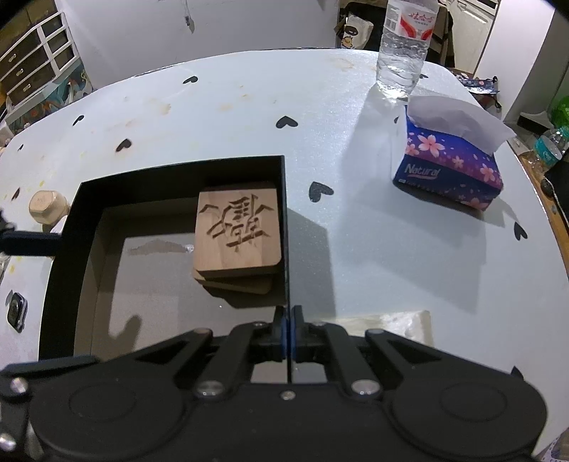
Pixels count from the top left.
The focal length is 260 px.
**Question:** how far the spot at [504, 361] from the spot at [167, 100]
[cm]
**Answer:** 56.1 cm.

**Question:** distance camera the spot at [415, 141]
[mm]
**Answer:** 215 mm.

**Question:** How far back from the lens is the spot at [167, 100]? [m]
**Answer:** 0.347 m.

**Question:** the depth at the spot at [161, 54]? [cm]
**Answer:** 79.4 cm.

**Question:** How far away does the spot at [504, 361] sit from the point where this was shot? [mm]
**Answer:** 176 mm.

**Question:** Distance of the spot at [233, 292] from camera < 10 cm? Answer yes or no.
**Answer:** No.

